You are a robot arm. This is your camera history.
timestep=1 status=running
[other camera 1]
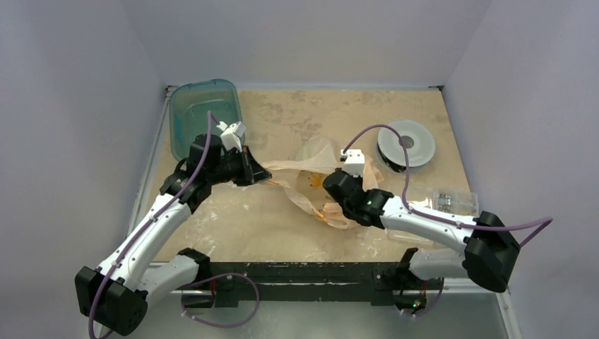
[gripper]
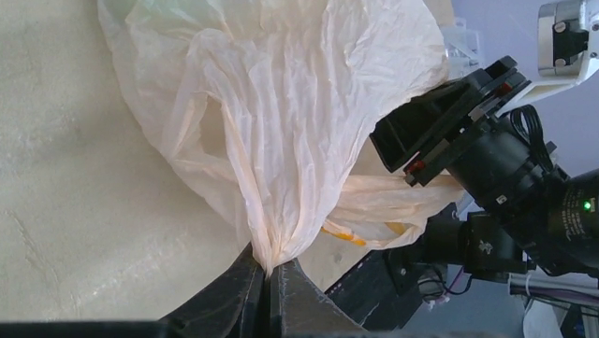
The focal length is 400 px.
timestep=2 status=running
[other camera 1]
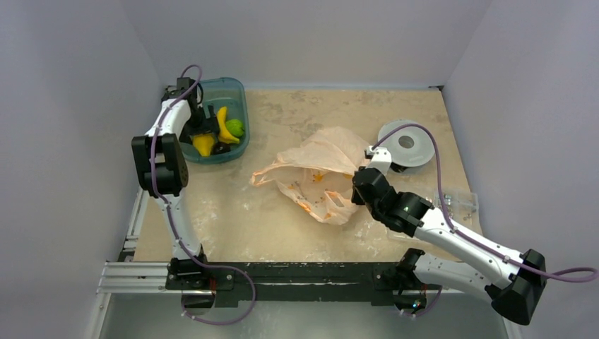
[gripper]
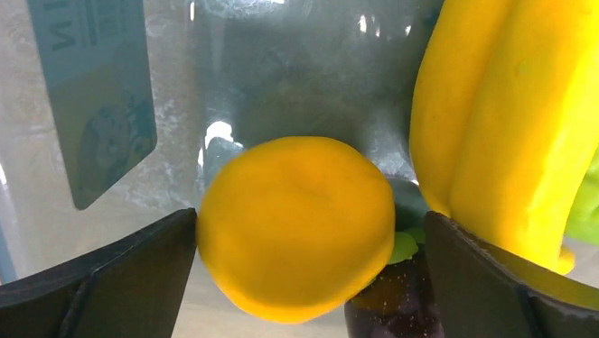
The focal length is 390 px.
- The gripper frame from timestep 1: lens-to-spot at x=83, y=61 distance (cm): 30
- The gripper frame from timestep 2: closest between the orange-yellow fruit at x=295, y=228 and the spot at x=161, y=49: orange-yellow fruit at x=295, y=228
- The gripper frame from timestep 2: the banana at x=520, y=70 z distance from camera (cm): 10
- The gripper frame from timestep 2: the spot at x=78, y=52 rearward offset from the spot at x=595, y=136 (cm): 3
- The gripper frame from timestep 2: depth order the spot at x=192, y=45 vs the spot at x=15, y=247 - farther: spot at x=15, y=247
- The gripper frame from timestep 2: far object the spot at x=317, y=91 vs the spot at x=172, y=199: spot at x=172, y=199
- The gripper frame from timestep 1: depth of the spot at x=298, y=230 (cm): 13
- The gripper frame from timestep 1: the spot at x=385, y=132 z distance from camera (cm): 31
